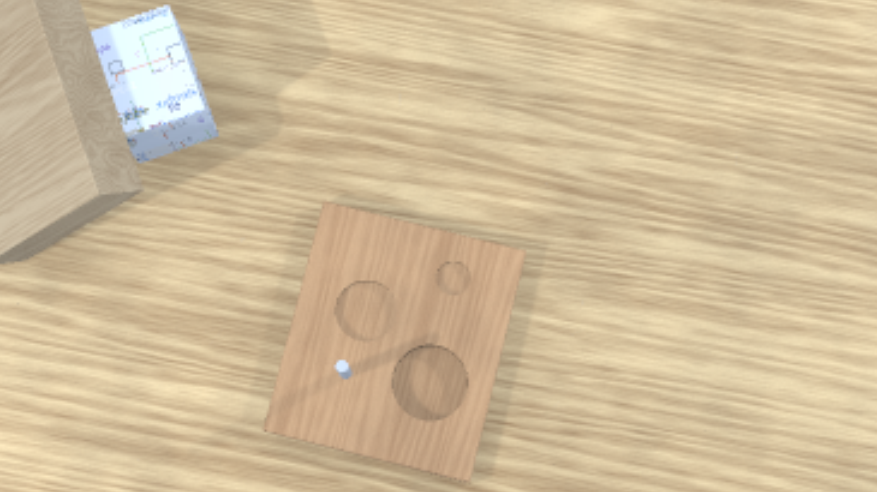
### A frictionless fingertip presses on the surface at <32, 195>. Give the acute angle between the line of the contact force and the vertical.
40°

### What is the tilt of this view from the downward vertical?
9°

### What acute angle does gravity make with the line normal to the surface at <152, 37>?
0°

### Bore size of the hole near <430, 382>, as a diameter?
1.3 inches

